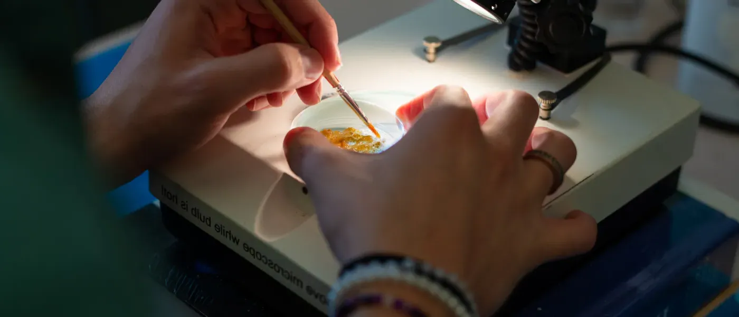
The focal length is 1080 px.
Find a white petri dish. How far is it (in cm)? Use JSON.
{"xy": [350, 120], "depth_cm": 59.3}
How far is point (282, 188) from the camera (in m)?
0.525
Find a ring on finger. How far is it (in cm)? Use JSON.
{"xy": [550, 165], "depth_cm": 49.6}
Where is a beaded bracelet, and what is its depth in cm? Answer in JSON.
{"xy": [419, 271], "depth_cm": 42.7}
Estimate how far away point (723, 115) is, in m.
0.817
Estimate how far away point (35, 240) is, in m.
0.314
